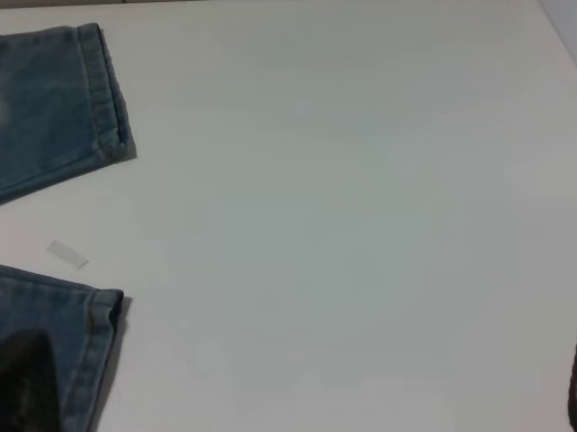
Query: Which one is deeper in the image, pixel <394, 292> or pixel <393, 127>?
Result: Pixel <393, 127>
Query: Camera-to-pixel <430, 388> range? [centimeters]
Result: 40 centimetres
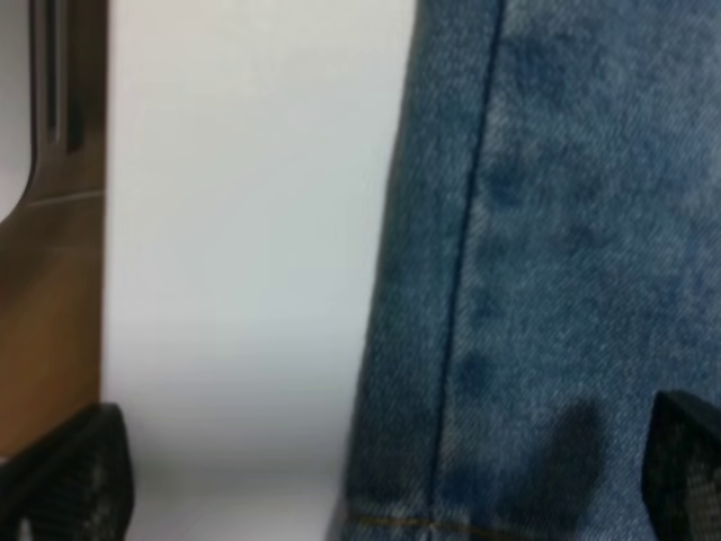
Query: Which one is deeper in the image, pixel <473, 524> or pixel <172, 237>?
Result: Pixel <473, 524>
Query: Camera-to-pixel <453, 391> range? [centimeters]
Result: 12 centimetres
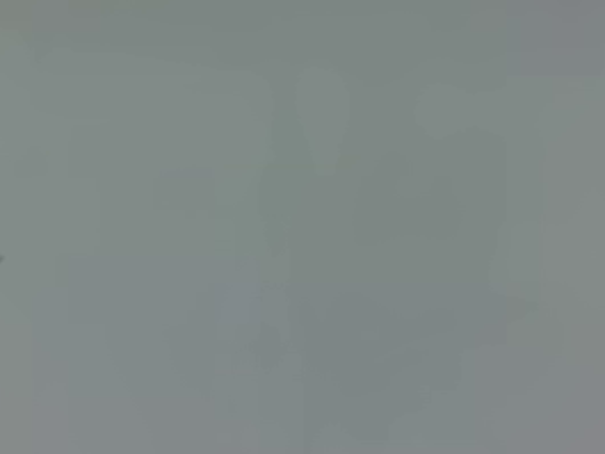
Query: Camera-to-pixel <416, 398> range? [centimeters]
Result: 43 centimetres
